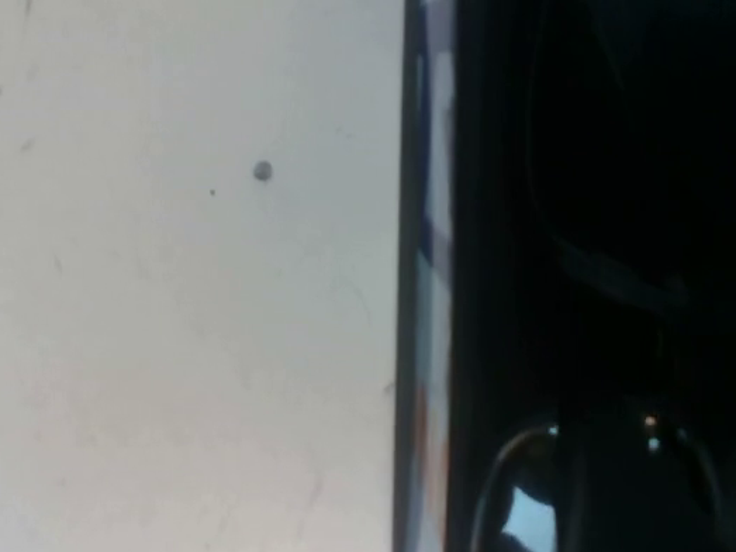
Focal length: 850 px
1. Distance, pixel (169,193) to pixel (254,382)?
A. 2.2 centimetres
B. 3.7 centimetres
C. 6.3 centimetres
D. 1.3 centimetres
B
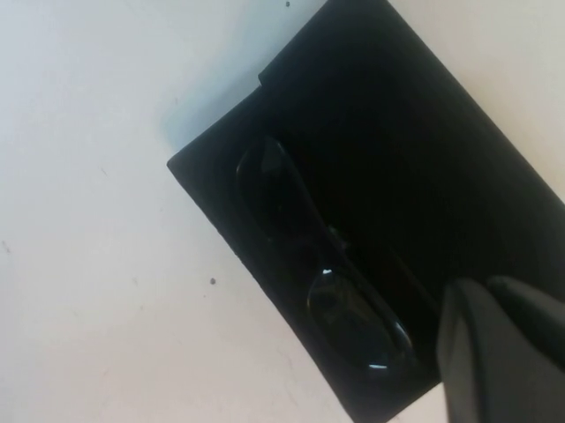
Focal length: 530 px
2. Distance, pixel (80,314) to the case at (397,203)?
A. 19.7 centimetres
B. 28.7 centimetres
A
